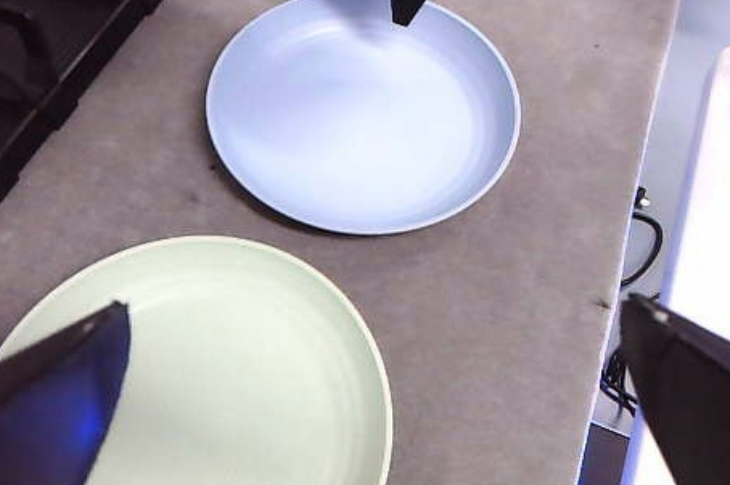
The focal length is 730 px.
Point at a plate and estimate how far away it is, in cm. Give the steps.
Location: (362, 124)
Opposite edges: (213, 75), (514, 150)
Size in pixels = sqrt((514 - 213)^2 + (150 - 75)^2) = 310 px
Physical size ≈ 19.9 cm
Distance = focal length * physical size / size in pixels = 730 * 19.9 / 310 = 46.9 cm
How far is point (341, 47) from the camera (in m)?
0.52
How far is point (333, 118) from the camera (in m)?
0.48
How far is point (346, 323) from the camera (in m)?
0.38
